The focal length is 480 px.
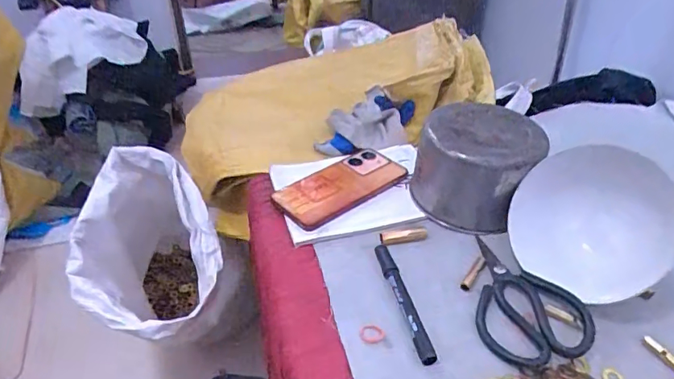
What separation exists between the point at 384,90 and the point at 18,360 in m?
0.80

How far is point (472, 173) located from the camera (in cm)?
49.8

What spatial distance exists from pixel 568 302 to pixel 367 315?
0.18 meters

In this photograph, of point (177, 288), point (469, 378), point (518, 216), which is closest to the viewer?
point (469, 378)

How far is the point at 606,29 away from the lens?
111.6 centimetres

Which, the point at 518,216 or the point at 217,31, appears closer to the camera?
the point at 518,216

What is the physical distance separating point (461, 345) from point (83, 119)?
0.97 m

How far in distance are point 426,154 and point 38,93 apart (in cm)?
89.1

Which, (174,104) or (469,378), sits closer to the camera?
(469,378)

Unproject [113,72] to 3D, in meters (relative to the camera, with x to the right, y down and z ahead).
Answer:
(-0.476, -0.249, 1.032)

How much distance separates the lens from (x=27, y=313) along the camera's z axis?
3.065 feet

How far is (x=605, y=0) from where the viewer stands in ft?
3.44

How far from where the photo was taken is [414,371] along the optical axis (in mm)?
396

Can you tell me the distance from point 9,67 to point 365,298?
80.0 centimetres

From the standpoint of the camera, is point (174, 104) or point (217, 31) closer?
point (174, 104)

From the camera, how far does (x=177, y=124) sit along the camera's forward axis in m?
1.14

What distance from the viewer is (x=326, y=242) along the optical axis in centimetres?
51.0

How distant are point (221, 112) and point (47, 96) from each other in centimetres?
40.7

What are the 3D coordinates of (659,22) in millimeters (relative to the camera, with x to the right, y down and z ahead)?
(749, -387, 1118)

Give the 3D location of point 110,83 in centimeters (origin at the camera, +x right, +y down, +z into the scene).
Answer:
(-48.9, -23.0, 104.6)

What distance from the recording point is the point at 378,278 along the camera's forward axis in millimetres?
468

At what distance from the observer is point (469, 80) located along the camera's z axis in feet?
2.64

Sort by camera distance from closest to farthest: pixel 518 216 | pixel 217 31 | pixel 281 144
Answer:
pixel 518 216 → pixel 281 144 → pixel 217 31
